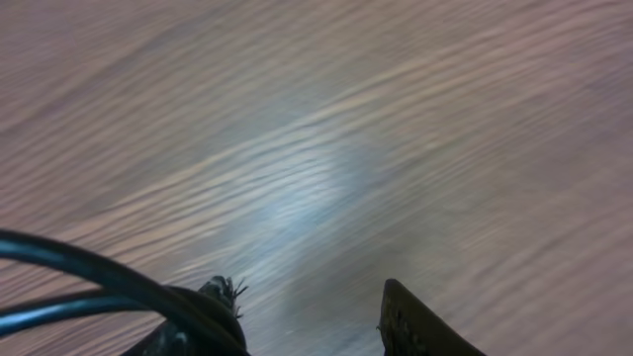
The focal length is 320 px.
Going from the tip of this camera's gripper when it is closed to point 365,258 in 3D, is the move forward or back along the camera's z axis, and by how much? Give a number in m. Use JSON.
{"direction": "forward", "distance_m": 0.139}

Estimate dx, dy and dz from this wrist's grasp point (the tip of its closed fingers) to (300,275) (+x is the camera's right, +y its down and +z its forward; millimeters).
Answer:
(-10, 37, 138)

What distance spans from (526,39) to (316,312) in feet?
0.91

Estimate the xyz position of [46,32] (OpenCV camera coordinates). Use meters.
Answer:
(-0.228, -0.124, 0.272)

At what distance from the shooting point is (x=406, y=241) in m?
0.24

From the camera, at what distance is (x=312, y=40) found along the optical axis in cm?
26.7

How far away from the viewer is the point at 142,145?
25.2cm

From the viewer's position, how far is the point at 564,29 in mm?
265

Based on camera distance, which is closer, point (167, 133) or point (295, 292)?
point (295, 292)

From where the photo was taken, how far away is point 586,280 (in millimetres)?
229

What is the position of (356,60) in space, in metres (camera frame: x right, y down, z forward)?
(0.035, -0.095, 0.262)

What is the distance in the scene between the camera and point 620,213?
0.24 m

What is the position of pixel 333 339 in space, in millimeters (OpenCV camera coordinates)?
(14, 115, 225)

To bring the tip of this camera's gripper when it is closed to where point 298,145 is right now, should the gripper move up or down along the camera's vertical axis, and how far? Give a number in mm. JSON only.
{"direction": "up", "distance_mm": 59}

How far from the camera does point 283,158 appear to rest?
0.815 ft

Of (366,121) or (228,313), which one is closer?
(228,313)

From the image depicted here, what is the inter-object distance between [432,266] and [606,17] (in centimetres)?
25.6

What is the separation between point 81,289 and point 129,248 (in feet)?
0.14

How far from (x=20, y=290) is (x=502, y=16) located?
43.6 cm

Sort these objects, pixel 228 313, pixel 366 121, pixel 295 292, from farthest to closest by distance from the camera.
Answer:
pixel 366 121
pixel 295 292
pixel 228 313

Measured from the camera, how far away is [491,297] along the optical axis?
0.749ft

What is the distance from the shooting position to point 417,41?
265 mm

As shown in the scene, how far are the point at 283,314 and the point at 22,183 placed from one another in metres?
0.23

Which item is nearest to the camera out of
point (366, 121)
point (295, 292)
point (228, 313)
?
point (228, 313)

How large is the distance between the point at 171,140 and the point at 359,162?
0.15 meters

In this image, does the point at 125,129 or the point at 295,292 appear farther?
the point at 125,129

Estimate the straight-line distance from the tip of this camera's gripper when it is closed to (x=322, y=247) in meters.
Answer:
0.14
